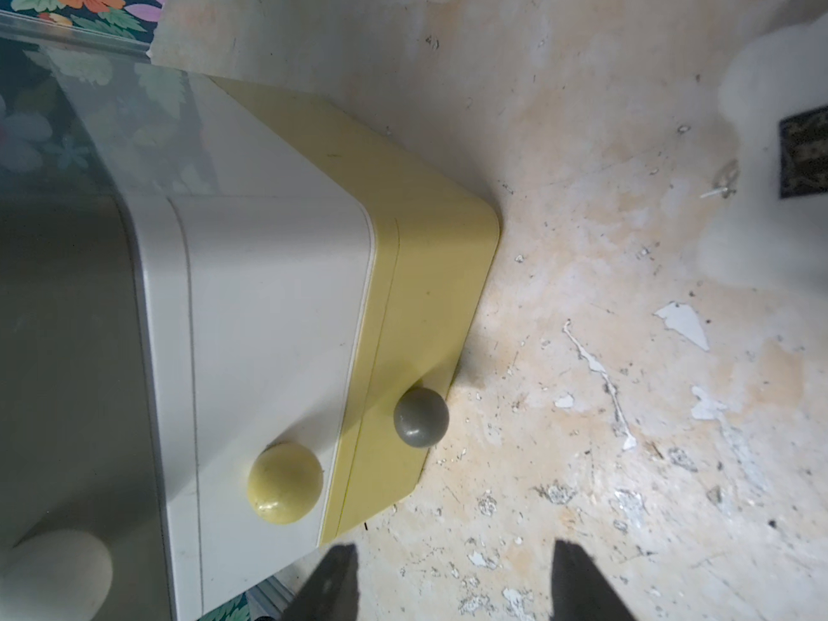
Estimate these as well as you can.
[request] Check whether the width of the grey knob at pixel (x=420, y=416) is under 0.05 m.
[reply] yes
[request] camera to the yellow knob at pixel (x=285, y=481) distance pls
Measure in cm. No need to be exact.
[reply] 17 cm
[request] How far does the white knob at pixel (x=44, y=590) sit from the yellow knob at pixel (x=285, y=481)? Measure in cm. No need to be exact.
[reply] 7 cm
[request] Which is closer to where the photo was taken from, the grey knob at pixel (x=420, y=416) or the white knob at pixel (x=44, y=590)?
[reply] the white knob
